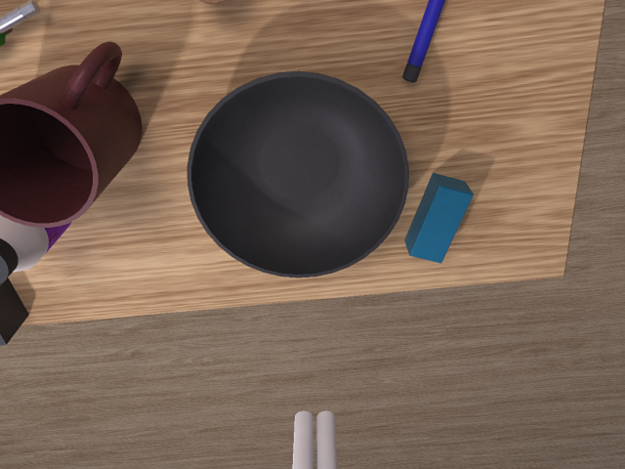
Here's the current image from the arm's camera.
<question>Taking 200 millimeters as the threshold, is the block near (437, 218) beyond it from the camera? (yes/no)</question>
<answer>yes</answer>
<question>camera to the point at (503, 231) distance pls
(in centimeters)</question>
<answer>43.2 centimeters</answer>
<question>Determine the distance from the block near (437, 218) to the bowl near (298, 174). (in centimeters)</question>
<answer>11.2 centimeters</answer>
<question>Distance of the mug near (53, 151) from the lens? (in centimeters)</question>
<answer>39.2 centimeters</answer>
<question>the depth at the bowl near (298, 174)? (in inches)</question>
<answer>15.8 inches</answer>
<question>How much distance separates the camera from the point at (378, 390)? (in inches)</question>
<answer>63.7 inches</answer>
